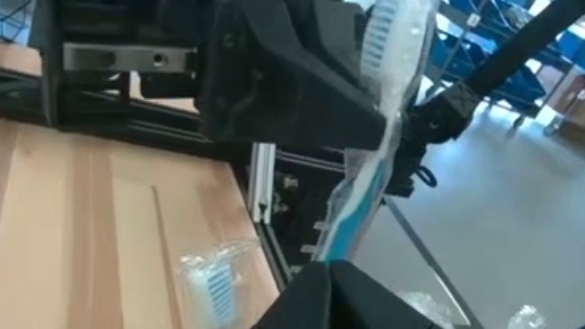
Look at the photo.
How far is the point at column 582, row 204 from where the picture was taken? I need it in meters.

4.145 meters

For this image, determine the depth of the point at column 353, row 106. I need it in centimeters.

17.0 centimeters

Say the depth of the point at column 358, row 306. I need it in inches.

3.2 inches

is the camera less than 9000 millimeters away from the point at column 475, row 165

Yes

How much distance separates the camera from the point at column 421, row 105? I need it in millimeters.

686 millimeters

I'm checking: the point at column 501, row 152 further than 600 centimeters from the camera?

No

